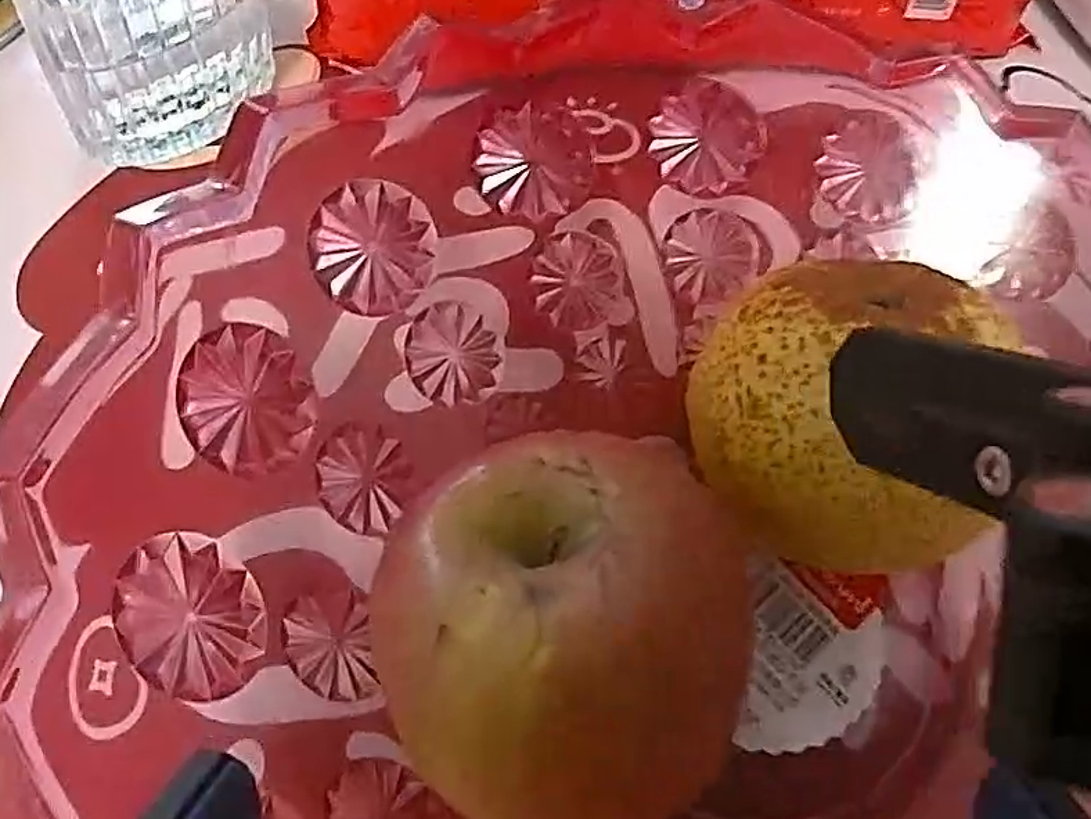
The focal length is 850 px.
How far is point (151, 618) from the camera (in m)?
0.12
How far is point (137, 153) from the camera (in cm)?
22.9
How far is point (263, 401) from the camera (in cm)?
15.3
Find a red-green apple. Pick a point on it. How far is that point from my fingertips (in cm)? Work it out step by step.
Where the fingertips would meet: at (604, 742), depth ≈ 13.1 cm
Red-green apple: at (565, 636), depth ≈ 11.9 cm
Forward = object depth - fingertip depth = 11.9 - 13.1 = -1.2 cm
Right of the fingertips ≈ -0.5 cm
Down from the fingertips ≈ -1.8 cm
Distance = √(forward² + right² + down²) = √((-1.2)² + (-0.5)² + (-1.8)²) = 2.2 cm
